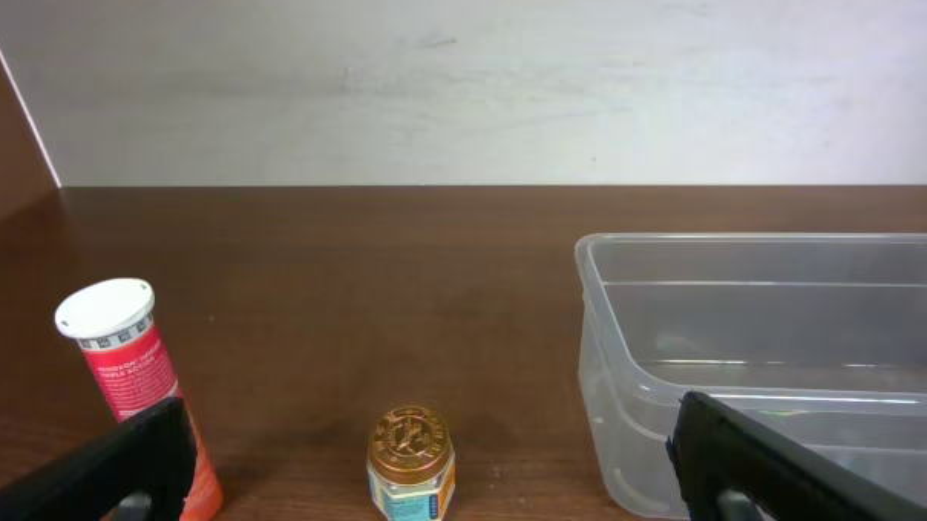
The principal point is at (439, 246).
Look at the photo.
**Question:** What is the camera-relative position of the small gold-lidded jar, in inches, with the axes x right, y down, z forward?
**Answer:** [-0.5, 3.8, 9.3]

